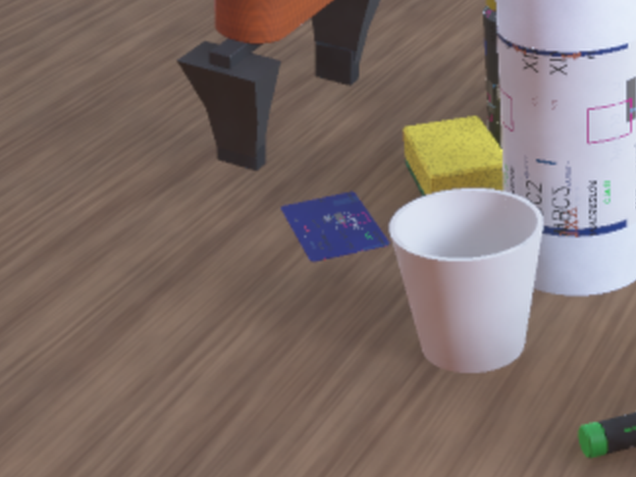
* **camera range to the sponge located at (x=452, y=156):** 35.5in
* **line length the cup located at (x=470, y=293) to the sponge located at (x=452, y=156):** 9.0in
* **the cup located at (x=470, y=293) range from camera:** 27.2in
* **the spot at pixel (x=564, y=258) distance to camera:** 30.4in
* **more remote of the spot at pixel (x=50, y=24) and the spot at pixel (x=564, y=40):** The spot at pixel (x=50, y=24)
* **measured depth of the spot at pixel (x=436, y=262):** 26.9in
